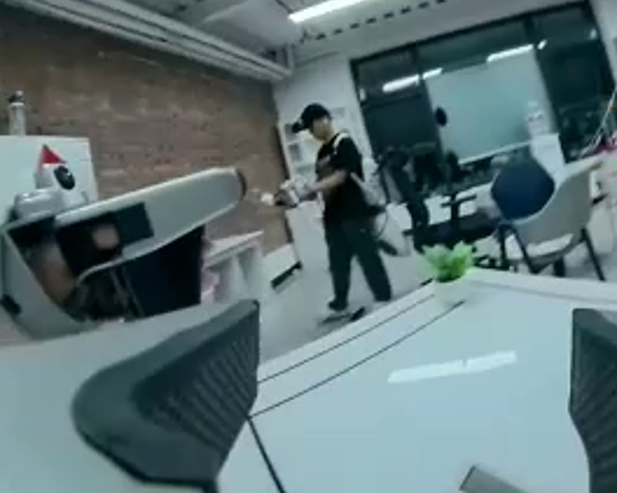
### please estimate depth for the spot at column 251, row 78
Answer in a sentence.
In camera coordinates, the spot at column 251, row 78 has a depth of 14 feet.

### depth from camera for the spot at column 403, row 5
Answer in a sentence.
The z-distance from the camera to the spot at column 403, row 5 is 11 feet.

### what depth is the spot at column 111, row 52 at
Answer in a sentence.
From the look of it, the spot at column 111, row 52 is 8 feet from the camera.

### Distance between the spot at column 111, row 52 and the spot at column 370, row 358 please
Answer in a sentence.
A string stretched from the spot at column 111, row 52 to the spot at column 370, row 358 would measure 10 feet.

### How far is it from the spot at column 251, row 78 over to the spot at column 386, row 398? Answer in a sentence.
A string stretched from the spot at column 251, row 78 to the spot at column 386, row 398 would measure 15 feet.

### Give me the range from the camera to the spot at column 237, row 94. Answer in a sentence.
From where the picture was taken, the spot at column 237, row 94 is about 13 feet away.

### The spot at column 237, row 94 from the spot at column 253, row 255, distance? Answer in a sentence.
The distance from the spot at column 237, row 94 to the spot at column 253, row 255 is 7 feet.

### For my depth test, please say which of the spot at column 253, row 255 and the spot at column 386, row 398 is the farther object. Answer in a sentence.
Of the spot at column 253, row 255 and the spot at column 386, row 398, the camera is farther from the spot at column 253, row 255.

